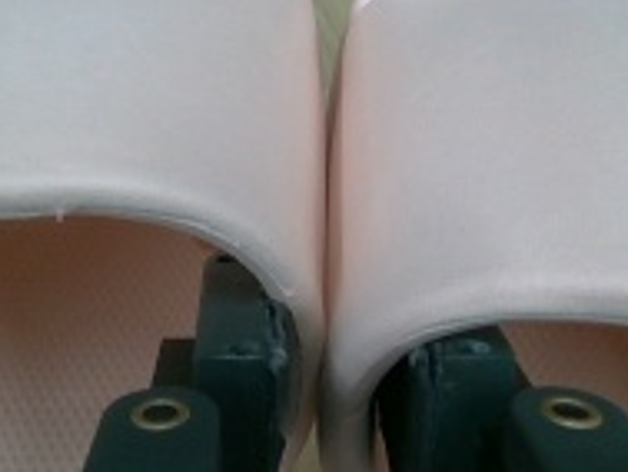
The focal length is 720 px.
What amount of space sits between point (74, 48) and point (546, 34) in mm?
68

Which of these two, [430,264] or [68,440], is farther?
[68,440]

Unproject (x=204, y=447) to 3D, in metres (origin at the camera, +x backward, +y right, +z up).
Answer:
(-0.063, -0.010, -0.019)

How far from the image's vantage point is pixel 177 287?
0.166 meters

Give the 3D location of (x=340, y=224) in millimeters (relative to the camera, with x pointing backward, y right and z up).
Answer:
(-102, 3, 2)

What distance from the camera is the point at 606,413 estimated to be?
0.071 m

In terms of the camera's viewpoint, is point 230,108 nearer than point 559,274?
No

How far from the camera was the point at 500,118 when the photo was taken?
9.5cm

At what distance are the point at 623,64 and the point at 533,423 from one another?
0.185ft

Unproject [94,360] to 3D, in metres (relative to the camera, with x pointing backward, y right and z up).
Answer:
(-0.157, -0.049, -0.028)

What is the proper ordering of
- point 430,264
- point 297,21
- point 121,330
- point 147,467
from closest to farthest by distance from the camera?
point 147,467
point 430,264
point 297,21
point 121,330

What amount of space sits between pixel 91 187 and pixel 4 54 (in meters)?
0.028

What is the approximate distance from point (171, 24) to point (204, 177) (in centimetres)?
2.9

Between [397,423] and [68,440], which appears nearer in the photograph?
[397,423]

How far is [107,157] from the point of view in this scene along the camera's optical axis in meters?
0.085

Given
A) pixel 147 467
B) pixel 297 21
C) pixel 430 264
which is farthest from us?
pixel 297 21

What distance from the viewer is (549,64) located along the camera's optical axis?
10.2 cm

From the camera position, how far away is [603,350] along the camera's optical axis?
6.07 inches

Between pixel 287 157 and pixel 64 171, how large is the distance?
3.2 centimetres

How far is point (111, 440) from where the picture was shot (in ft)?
0.211

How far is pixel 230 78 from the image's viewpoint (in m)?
0.102

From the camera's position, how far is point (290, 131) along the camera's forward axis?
4.30 inches

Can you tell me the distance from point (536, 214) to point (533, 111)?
1.9 centimetres
